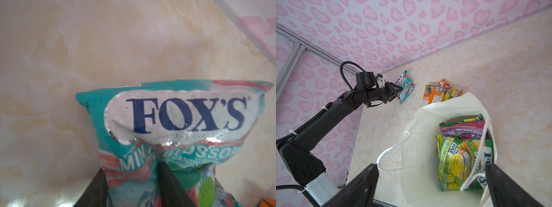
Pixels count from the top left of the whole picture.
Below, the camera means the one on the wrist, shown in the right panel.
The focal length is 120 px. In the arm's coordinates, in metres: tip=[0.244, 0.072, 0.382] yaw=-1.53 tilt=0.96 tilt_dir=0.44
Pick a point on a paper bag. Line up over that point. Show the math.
Paper bag: pixel (423, 143)
Where the gripper would land: (475, 159)
Gap right in the picture ~ -0.130 m
Gap up in the picture ~ 0.038 m
Picture right, in the arm's axes = (cos(yaw), sin(yaw)) = (cos(-1.53), sin(-1.53)) = (0.041, -0.999)
Picture up, in the arm's axes = (-sin(yaw), cos(yaw)) = (0.999, 0.041)
Move = gap right * picture right + gap up * picture up = -0.130 * (0.041, -0.999) + 0.038 * (0.999, 0.041) = (0.033, 0.131) m
Target = tip + move = (0.244, 0.072) + (0.033, 0.131) = (0.277, 0.203) m
Length of the move = sqrt(0.033**2 + 0.131**2) = 0.135 m
Lined up already (within 0.02 m)? 0.135 >= 0.02, so no
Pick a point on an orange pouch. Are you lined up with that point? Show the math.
Orange pouch: pixel (430, 96)
Where the gripper would land: (475, 159)
Gap right in the picture ~ -0.179 m
Gap up in the picture ~ 0.246 m
Picture right, in the arm's axes = (cos(yaw), sin(yaw)) = (cos(-1.53), sin(-1.53)) = (0.041, -0.999)
Picture up, in the arm's axes = (-sin(yaw), cos(yaw)) = (0.999, 0.041)
Move = gap right * picture right + gap up * picture up = -0.179 * (0.041, -0.999) + 0.246 * (0.999, 0.041) = (0.238, 0.189) m
Target = tip + move = (0.244, 0.072) + (0.238, 0.189) = (0.482, 0.261) m
Length of the move = sqrt(0.238**2 + 0.189**2) = 0.304 m
Lined up (within 0.02 m)? 0.304 >= 0.02, so no
